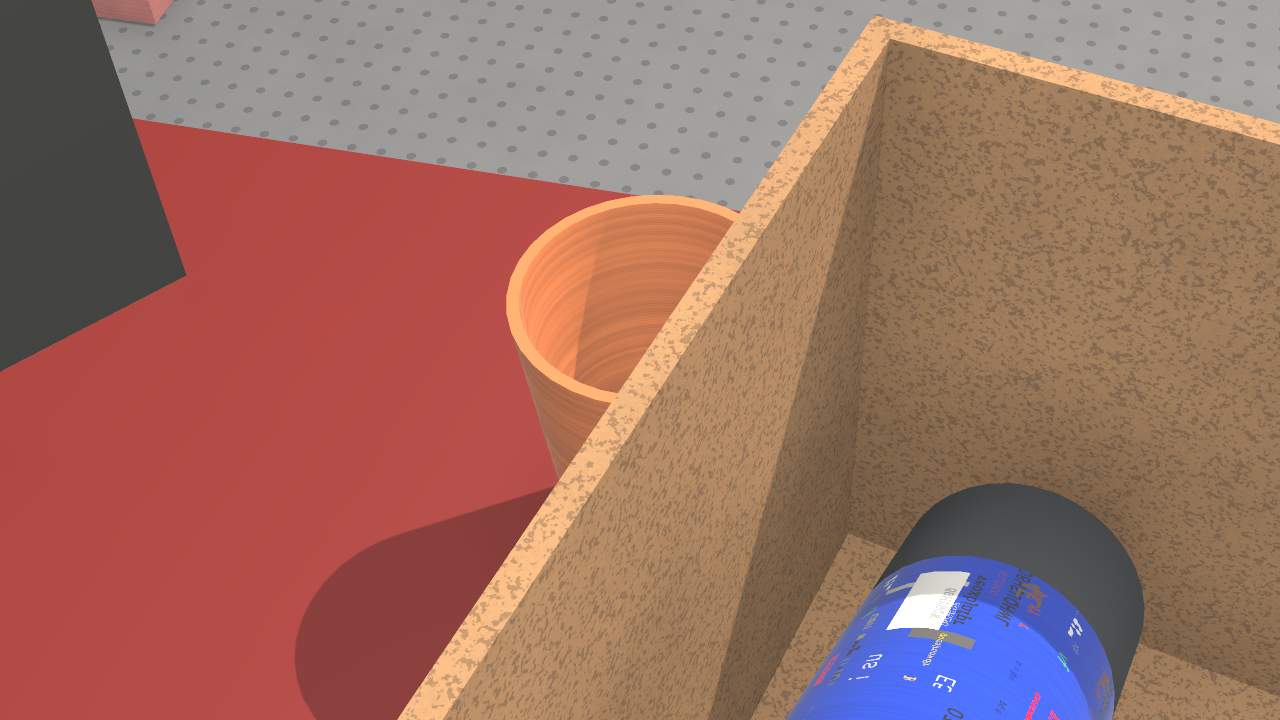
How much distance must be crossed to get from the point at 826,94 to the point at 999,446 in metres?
0.119

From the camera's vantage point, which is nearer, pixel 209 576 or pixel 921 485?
pixel 921 485

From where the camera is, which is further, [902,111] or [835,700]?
[902,111]

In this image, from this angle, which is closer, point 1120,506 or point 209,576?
point 1120,506

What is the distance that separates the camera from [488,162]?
60.70 inches

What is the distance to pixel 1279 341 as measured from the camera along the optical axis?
1.124ft

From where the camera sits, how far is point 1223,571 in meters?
0.399

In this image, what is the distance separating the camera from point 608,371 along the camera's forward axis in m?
0.453

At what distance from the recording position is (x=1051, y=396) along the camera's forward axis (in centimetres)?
38.5

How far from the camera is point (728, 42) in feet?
5.390

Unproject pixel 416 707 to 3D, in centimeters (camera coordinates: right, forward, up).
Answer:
(-3.2, 24.0, -4.9)

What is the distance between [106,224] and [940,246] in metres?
0.173

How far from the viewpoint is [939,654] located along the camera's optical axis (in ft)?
1.087

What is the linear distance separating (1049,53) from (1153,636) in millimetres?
1263

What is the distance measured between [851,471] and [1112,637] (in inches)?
3.49

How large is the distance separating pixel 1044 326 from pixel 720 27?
4.355 ft

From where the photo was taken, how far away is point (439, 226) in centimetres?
55.2

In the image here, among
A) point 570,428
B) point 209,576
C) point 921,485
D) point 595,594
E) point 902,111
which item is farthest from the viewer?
point 209,576

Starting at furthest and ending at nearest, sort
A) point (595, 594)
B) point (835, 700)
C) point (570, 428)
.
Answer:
point (570, 428)
point (835, 700)
point (595, 594)

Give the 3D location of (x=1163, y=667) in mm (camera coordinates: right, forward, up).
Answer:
(133, 429, -78)

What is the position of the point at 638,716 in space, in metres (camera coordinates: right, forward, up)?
(0.000, 0.330, -0.069)

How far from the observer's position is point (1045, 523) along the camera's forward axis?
15.18 inches

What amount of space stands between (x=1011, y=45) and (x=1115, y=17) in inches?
4.42
